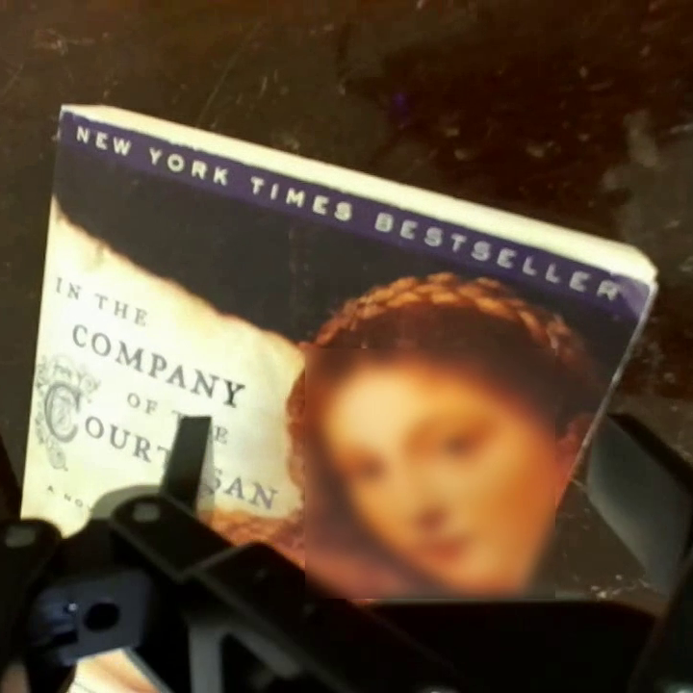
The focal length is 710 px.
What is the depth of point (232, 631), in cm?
9.0
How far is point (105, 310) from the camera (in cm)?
17.9
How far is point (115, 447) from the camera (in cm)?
19.1
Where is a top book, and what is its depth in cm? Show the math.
Pixel: (390, 325)
Edges: (41, 307), (582, 449)
Size in the image = √((582 - 41)² + (449 - 307)²) = 559 px
True size ≈ 13.7 cm
Depth = focal length × true size / size in the image = 710 × 13.7 / 559 = 17.4 cm
